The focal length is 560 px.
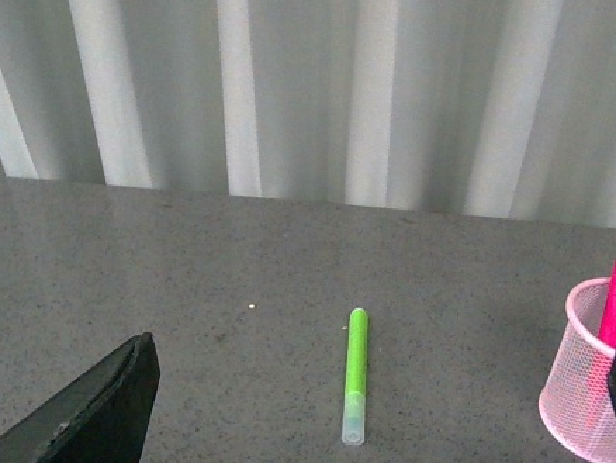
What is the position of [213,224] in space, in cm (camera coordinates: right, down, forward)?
(-10.6, -0.8, 63.7)

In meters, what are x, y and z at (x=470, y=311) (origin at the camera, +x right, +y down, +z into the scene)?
(0.150, 0.074, 0.512)

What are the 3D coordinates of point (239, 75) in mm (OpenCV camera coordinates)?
(-73, -167, 607)

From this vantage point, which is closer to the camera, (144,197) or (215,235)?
(215,235)

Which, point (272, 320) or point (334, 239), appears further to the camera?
point (334, 239)

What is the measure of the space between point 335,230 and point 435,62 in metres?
0.209

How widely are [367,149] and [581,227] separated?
0.276 metres

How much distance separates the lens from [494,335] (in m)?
0.484

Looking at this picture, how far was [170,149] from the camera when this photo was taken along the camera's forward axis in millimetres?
707

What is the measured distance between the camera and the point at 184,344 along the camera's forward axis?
46.7cm

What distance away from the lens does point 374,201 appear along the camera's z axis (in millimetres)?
672

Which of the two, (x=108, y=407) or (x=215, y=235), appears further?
(x=215, y=235)

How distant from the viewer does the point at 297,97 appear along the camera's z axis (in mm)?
648

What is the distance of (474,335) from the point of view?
19.02 inches

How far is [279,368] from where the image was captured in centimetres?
44.5

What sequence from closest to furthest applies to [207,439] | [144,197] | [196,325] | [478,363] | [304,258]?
[207,439] → [478,363] → [196,325] → [304,258] → [144,197]

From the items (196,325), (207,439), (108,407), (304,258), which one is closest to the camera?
(108,407)

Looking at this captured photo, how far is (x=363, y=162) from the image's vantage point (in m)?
0.653

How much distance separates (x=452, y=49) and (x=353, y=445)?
41.8 centimetres

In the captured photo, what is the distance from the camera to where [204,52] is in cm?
64.2

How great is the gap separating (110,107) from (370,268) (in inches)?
13.71

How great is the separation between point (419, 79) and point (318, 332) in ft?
0.952

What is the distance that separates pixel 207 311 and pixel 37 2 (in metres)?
0.408
